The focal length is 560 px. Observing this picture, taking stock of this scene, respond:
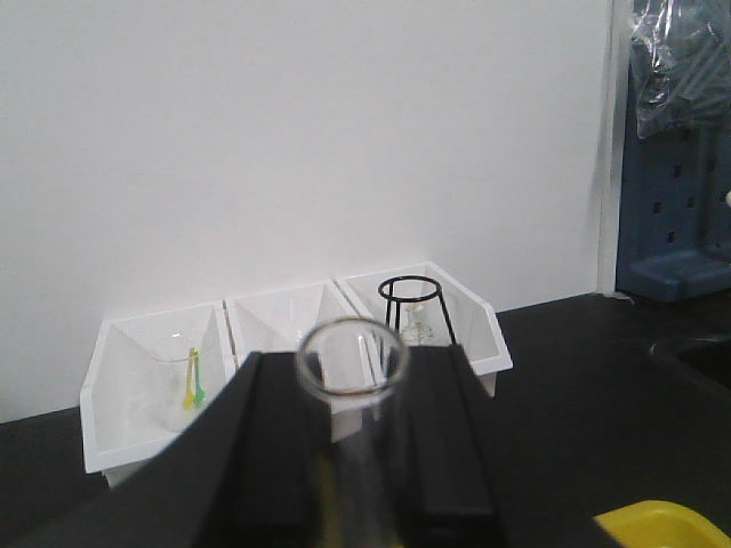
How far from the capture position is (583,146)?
0.888 meters

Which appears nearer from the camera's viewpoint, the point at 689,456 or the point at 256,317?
the point at 689,456

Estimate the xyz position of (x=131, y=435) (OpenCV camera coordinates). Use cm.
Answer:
(-26.1, 21.9, 67.0)

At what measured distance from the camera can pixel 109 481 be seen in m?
0.571

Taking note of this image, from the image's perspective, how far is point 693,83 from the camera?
31.54 inches

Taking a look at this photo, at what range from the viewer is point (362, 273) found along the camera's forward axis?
0.835 metres

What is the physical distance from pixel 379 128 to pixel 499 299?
0.353m

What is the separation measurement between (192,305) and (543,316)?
0.539m

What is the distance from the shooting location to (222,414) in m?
0.089

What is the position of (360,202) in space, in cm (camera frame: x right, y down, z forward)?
(1.0, -6.7, 80.2)

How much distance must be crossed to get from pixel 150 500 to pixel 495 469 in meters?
0.046

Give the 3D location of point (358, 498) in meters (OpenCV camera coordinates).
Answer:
(0.001, 0.040, 0.091)

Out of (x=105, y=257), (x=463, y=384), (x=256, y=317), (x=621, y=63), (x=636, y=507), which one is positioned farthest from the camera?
(x=621, y=63)

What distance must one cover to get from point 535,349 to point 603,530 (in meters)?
0.779

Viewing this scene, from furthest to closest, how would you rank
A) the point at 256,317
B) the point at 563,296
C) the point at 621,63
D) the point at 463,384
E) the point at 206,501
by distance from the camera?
the point at 563,296
the point at 621,63
the point at 256,317
the point at 463,384
the point at 206,501

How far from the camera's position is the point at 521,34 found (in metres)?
0.803

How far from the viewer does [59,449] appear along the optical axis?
0.672m

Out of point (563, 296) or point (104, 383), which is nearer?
point (104, 383)

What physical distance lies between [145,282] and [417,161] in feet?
1.337

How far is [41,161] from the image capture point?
0.666 metres

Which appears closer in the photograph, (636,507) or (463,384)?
(463,384)

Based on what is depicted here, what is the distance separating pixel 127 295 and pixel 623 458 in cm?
61.2

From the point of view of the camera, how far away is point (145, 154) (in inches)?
27.47
